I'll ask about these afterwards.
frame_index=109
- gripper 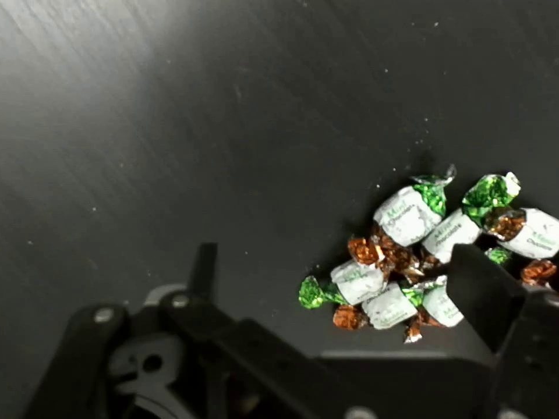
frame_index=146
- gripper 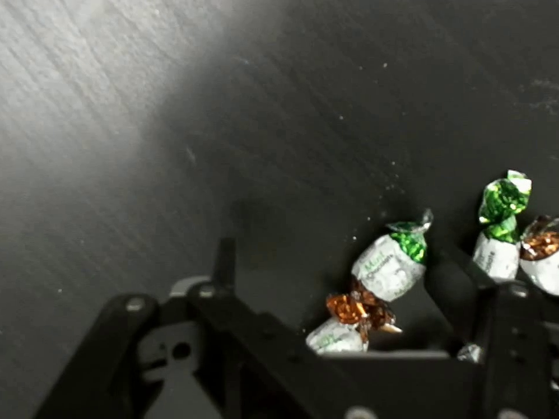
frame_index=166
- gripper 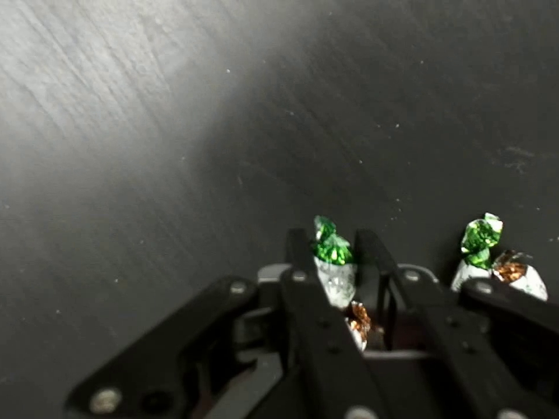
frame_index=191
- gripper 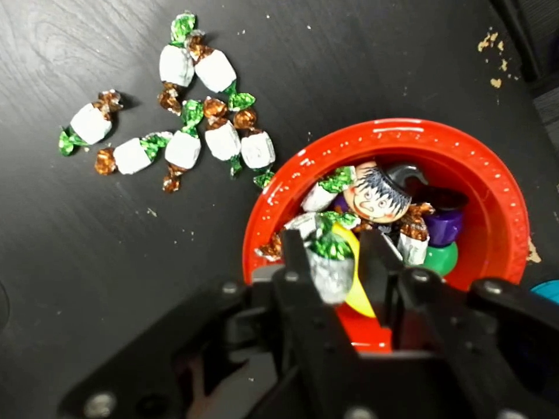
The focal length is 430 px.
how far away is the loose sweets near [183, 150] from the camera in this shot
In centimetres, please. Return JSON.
{"estimate_cm": 28.0}
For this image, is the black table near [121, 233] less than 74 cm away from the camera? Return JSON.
{"estimate": true}
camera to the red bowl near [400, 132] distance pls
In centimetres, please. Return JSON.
{"estimate_cm": 24.2}
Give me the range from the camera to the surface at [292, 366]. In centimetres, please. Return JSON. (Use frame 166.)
{"estimate_cm": 10.0}
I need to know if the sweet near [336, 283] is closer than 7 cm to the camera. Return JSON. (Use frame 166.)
{"estimate": false}
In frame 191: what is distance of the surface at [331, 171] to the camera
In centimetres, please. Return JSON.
{"estimate_cm": 25.2}
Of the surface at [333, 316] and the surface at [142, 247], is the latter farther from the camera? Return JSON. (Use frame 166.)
{"estimate": true}
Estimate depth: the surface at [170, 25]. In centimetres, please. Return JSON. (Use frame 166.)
{"estimate_cm": 18.0}
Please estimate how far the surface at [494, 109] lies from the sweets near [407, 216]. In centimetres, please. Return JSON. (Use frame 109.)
{"estimate_cm": 5.4}
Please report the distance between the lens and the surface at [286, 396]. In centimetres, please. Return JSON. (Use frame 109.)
{"estimate_cm": 7.5}
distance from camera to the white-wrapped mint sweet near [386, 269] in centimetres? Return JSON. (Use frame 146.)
{"estimate_cm": 16.3}
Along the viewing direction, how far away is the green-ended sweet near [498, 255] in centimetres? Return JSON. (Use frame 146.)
{"estimate_cm": 15.9}
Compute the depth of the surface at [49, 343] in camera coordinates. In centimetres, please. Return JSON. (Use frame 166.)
{"estimate_cm": 23.3}
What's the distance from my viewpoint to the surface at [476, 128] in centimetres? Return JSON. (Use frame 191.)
{"estimate_cm": 29.5}
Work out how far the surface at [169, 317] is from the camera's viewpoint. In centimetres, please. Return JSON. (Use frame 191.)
{"estimate_cm": 10.5}
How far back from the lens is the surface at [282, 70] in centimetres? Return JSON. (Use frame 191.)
{"estimate_cm": 27.7}
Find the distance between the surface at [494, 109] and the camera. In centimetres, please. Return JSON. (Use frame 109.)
{"estimate_cm": 17.5}
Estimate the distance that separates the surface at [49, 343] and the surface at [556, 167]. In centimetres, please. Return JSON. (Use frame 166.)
{"estimate_cm": 27.4}
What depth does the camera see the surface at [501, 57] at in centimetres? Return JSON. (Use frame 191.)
{"estimate_cm": 28.0}
